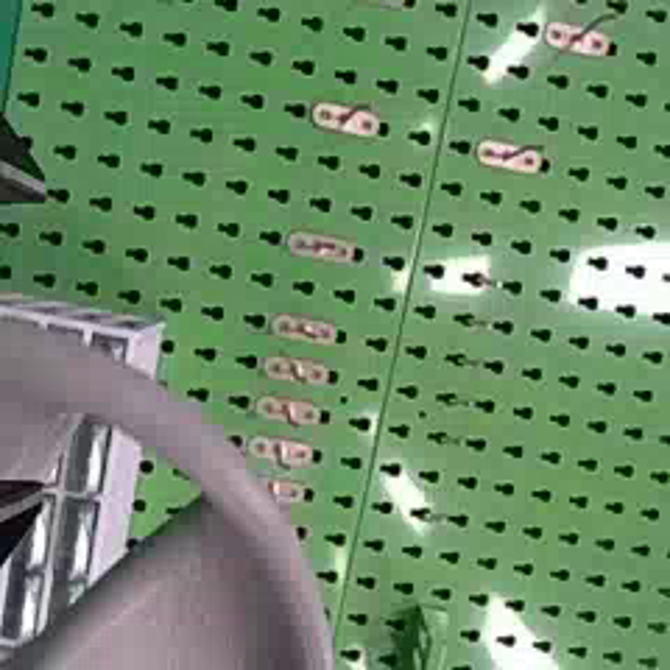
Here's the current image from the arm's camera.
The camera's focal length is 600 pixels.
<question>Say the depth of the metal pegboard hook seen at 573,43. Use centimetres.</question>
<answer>approximately 69.1 cm</answer>
